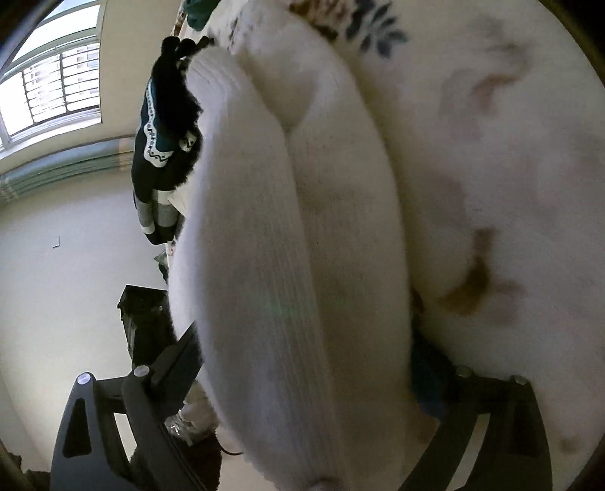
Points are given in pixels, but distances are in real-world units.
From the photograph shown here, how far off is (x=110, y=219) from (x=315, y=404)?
7.869 feet

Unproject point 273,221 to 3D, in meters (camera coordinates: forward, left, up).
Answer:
(0.072, 0.008, 0.011)

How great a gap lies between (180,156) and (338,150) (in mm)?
186

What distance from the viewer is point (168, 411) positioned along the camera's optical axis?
64 millimetres

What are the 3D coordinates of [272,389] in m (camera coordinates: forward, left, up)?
(0.068, 0.009, -0.045)

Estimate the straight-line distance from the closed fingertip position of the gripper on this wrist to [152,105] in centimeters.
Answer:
23.9

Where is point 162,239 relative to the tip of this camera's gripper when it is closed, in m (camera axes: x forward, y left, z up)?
(0.206, 0.228, 0.063)

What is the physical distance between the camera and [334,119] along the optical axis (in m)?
0.07

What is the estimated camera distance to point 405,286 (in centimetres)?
8.0

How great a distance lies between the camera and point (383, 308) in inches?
3.07

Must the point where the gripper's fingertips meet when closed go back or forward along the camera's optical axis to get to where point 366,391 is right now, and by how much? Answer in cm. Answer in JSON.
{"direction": "back", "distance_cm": 5.2}

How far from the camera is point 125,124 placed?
51.75 inches

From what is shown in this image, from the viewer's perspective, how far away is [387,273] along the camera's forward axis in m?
0.08

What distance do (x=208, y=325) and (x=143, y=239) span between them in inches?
87.67

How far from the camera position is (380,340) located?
0.08 m

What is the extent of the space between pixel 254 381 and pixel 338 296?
4.1 centimetres

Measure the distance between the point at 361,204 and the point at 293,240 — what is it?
2.6 cm

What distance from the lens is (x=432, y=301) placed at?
86 mm

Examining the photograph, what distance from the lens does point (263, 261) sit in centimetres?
7.1

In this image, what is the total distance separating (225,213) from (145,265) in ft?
7.09

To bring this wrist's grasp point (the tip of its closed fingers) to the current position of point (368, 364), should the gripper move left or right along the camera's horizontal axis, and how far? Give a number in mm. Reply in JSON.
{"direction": "right", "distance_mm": 25}

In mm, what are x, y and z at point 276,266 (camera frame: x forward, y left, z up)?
(71, 7, -3)

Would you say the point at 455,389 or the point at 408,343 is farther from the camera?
the point at 408,343
